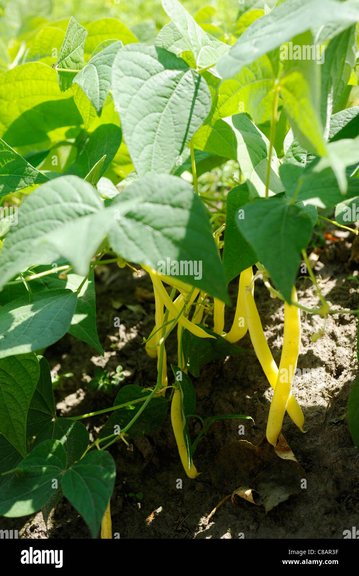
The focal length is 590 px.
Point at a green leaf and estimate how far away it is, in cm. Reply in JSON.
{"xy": [157, 105], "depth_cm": 39.2}
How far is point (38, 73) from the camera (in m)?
0.559
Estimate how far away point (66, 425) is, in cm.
46.5
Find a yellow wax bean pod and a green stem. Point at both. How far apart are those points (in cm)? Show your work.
Yellow wax bean pod: pixel (267, 356), depth ≈ 47.5 cm
Green stem: pixel (271, 137), depth ≈ 38.1 cm
Gap in the image plane ≈ 15.2 cm
Depth gap = 47.5 − 38.1 = 9.4 cm
Distance = √(gap in the image plane² + depth gap²) = √(15.2² + 9.4²) = 17.9 cm
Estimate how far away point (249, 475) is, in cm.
48.1
